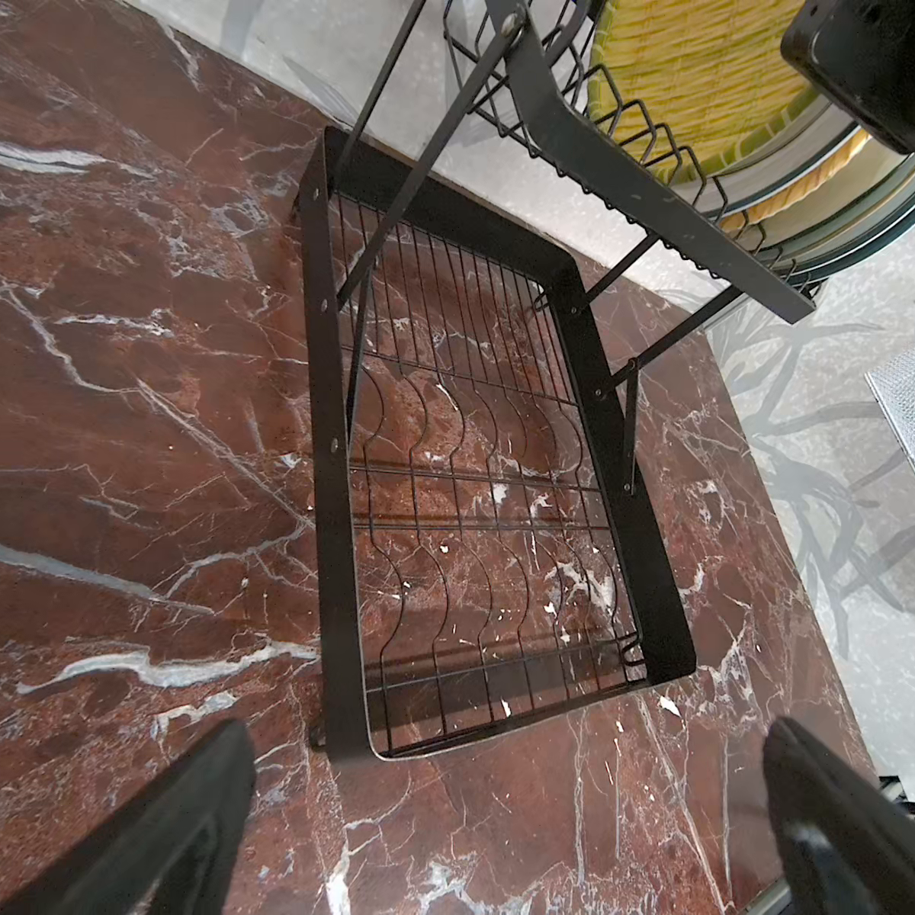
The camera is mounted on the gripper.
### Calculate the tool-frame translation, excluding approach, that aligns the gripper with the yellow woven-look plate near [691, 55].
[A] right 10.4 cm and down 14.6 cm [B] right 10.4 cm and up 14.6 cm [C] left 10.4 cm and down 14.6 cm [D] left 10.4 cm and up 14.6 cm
B

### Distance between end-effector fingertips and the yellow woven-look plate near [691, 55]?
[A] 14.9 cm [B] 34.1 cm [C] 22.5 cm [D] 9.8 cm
B

